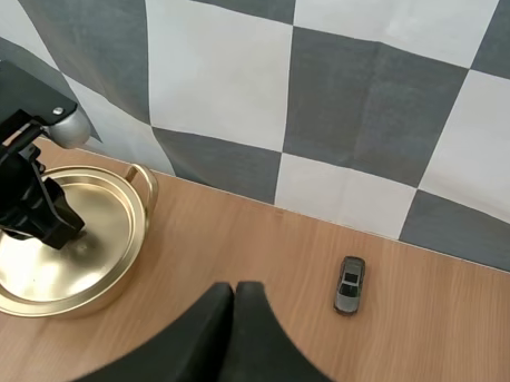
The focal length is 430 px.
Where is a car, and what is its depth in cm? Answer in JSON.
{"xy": [347, 294], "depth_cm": 45.8}
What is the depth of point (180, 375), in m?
0.066
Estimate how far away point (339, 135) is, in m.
0.453
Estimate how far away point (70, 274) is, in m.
0.410
